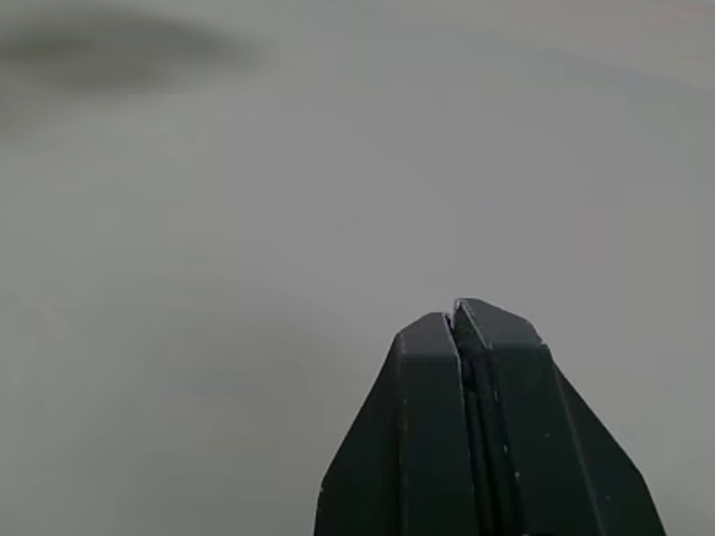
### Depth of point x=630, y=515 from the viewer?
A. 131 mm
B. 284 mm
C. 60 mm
C

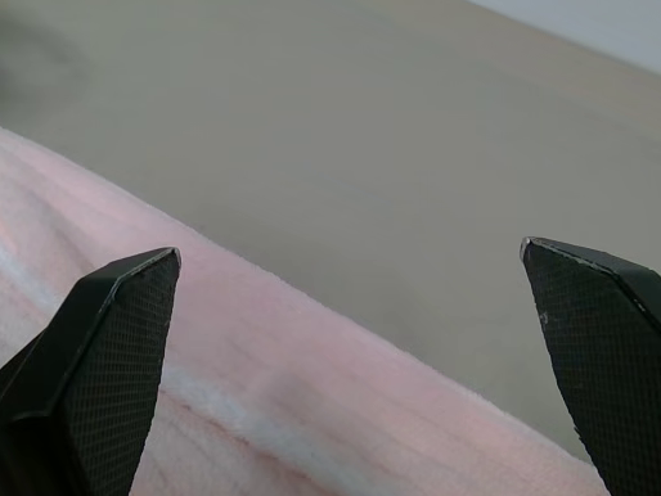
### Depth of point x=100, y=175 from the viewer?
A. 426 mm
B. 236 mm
B

